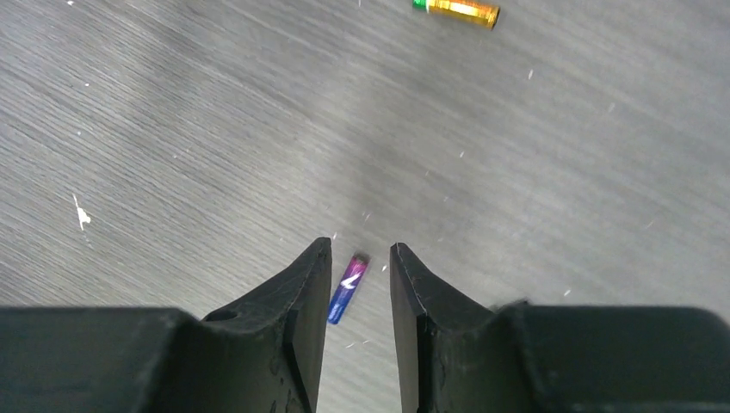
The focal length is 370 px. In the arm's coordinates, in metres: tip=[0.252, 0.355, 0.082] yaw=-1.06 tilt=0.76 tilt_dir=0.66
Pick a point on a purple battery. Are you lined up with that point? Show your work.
Purple battery: pixel (355, 270)
Where the gripper would land, going straight down: (377, 222)
Offset right in the picture ≈ -0.013 m
Offset up in the picture ≈ -0.029 m
Picture right, in the arm's axes = (cos(yaw), sin(yaw)) = (cos(-1.06), sin(-1.06)) = (0.489, -0.872)
Picture up, in the arm's axes = (-sin(yaw), cos(yaw)) = (0.872, 0.489)
Move = offset right × picture right + offset up × picture up = -0.013 × (0.489, -0.872) + (-0.029) × (0.872, 0.489) = (-0.032, -0.003) m
Target = tip + move = (0.252, 0.355) + (-0.032, -0.003) = (0.220, 0.352) m
Length of the move = √((-0.032)² + (-0.003)²) = 0.032 m
Lined up (within 0.02 m)? 0.032 ≥ 0.02, so no
